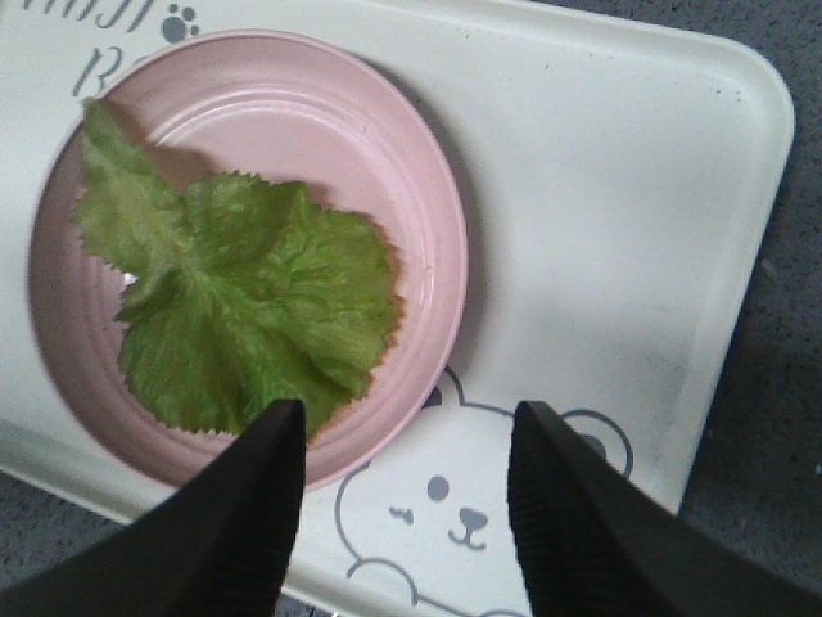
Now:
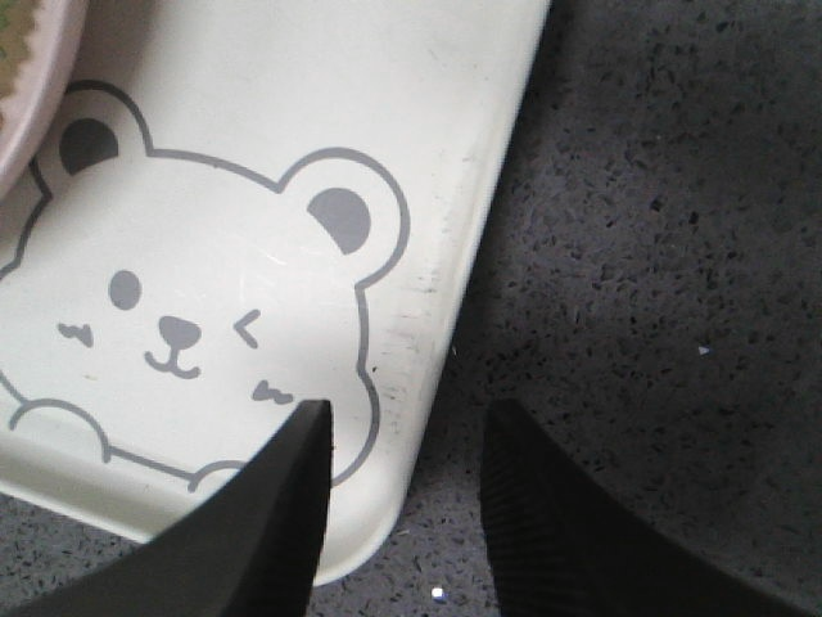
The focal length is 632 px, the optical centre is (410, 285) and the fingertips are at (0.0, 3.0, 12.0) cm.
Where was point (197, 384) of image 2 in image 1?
[483, 555]
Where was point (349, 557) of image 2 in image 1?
out of view
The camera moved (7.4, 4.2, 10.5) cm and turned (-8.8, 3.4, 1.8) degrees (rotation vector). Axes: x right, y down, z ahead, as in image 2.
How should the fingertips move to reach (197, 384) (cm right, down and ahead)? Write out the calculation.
Same point in image 1: (483, 555)
Lens distortion: small
With the camera's turn undone = (483, 555) rotated by (8.8, -3.4, -1.8) degrees = (449, 444)
Disparity in x = 449 - 197 = 252 px
Pixels from centre = 449 - 410 = 39 px
Depth = (focal length × move right - pixels from centre × move ahead) / disparity = (632 × 7.4 - 39 × 10.5) / 252 = (4676.8 - 409.5) / 252 = 4267.3 / 252 = 16.9 cm
Right of the camera = (x - centre x) × depth / focal length = (197 - 410) × 16.9 / 632 = -5.7 cm
Down from the camera = (y - centre y) × depth / focal length = (384 - 285) × 16.9 / 632 = 2.6 cm
From the fingertips = (right, down, depth) - fingertips = (-5.7, 2.6, 16.9) - (0.0, 3.0, 12.0) = (-5.7, -0.4, 4.9) cm
Between the fingers? no
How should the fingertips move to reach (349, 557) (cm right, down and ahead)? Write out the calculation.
Same point in image 1: out of view, so can't triangulate
Depth ≈ 15.8 cm
Right of the camera = (x - centre x) × depth / focal length = (349 - 410) × 15.8 / 632 = -1.5 cm
Down from the camera = (y - centre y) × depth / focal length = (557 - 285) × 15.8 / 632 = 6.8 cm
From the fingertips = (right, down, depth) - fingertips = (-1.5, 6.8, 15.8) - (0.0, 3.0, 12.0) = (-1.5, 3.8, 3.8) cm
Between the fingers? no
